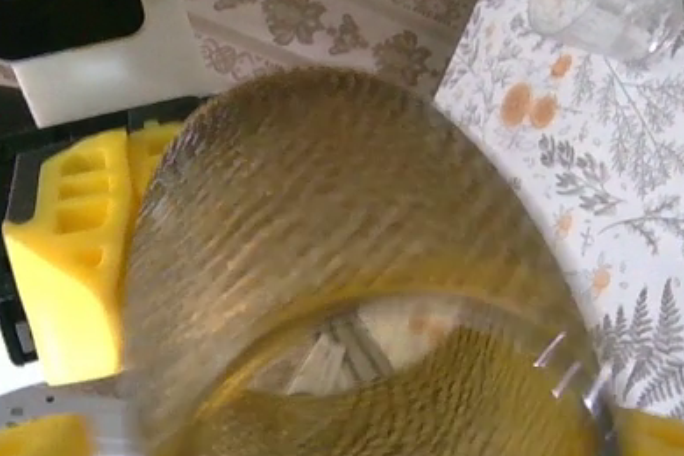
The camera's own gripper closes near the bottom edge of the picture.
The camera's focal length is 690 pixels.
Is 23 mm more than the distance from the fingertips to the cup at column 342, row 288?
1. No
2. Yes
1
